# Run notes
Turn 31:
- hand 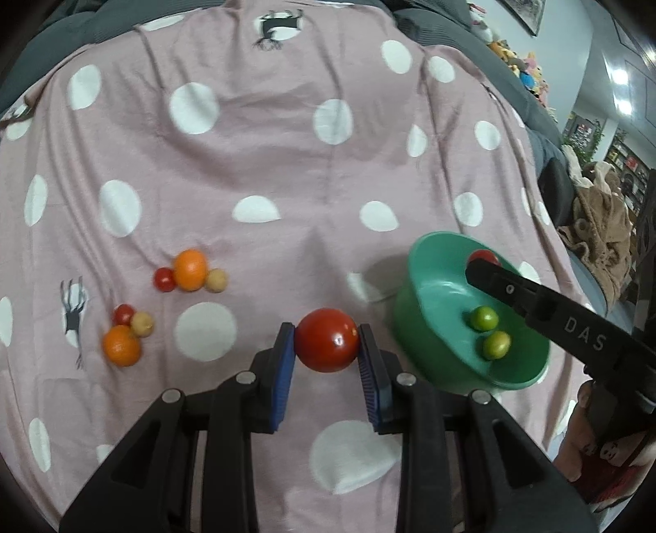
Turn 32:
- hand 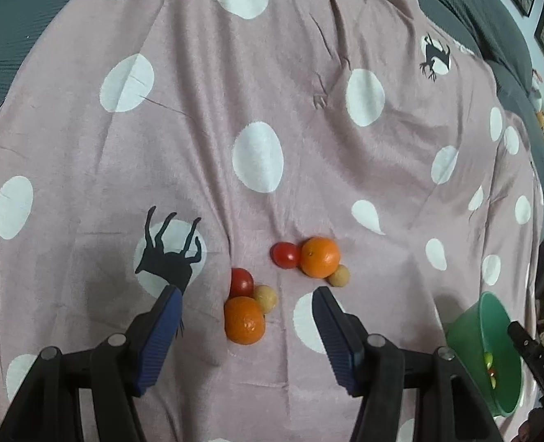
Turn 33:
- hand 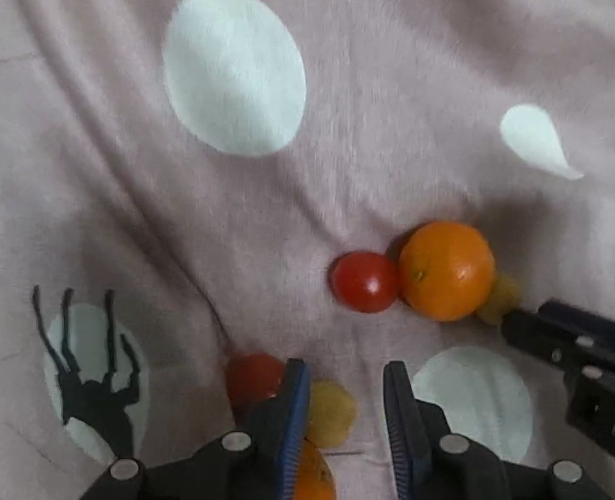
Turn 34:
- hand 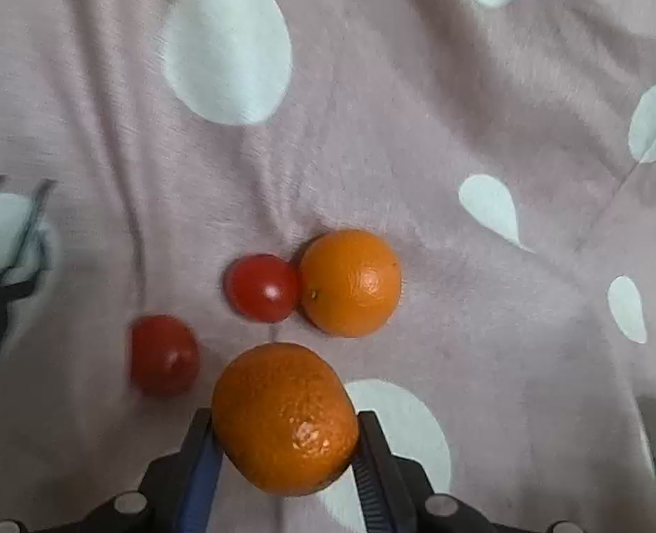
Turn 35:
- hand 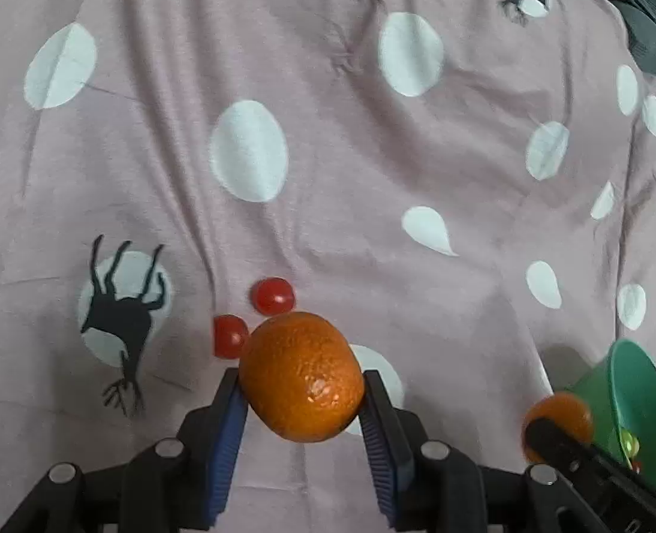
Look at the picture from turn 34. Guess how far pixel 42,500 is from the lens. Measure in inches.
about 3.2 in
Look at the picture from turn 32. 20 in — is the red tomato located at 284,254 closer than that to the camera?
yes
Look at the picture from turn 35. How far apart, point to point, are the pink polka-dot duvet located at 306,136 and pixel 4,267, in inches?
about 9.5 in
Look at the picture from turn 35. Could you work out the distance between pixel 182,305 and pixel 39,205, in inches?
about 4.9 in
